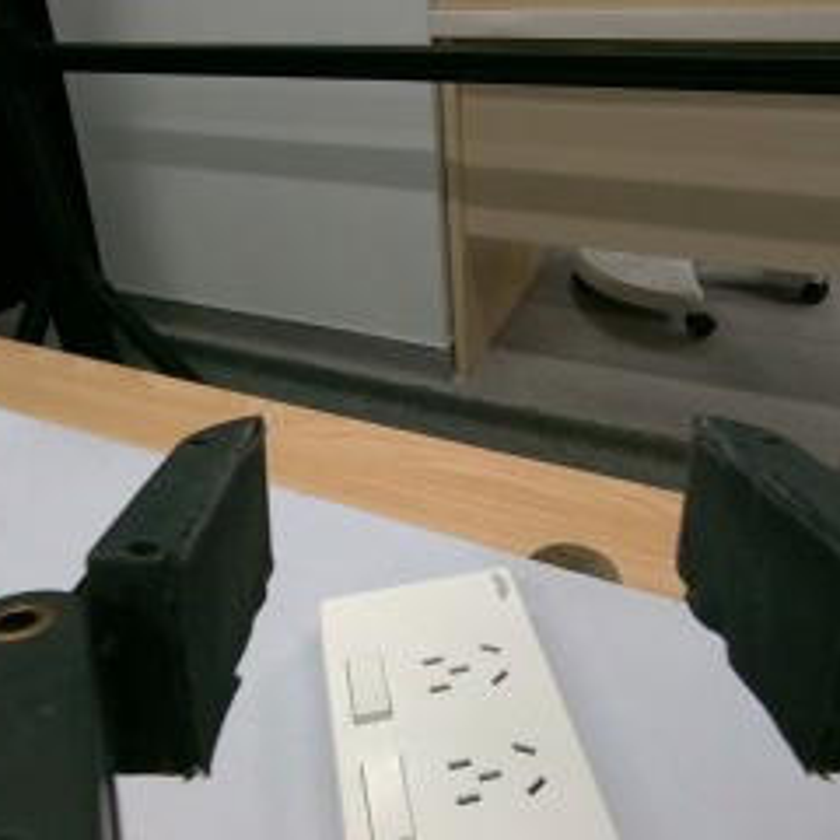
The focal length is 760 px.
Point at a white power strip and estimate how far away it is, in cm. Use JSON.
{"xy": [460, 764], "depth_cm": 25.9}
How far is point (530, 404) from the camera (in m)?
1.59
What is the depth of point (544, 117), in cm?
131.3
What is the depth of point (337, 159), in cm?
150.2
